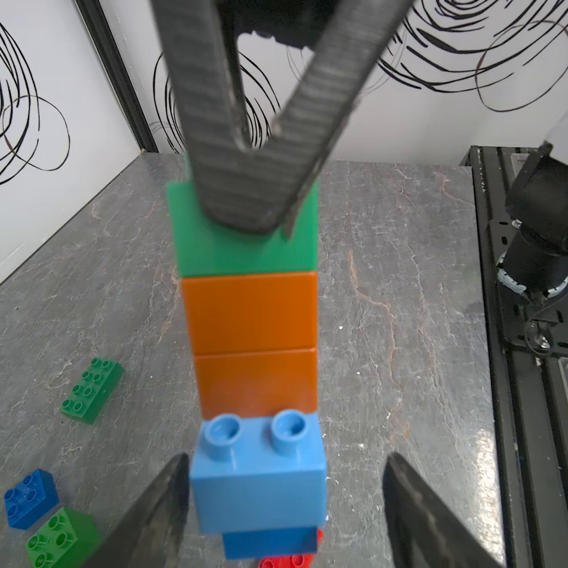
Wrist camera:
<question>More than 0.05 meters wide: is that true of the blue brick at (257, 474)?</question>
<answer>no</answer>
<question>depth of the green oblong studded plastic brick at (90, 393)
No need to be exact.</question>
<answer>around 0.34 meters</answer>
<question>How far off is the blue square at (282, 541) from whoever took this picture? No need to be exact.</question>
<answer>around 0.09 meters</answer>
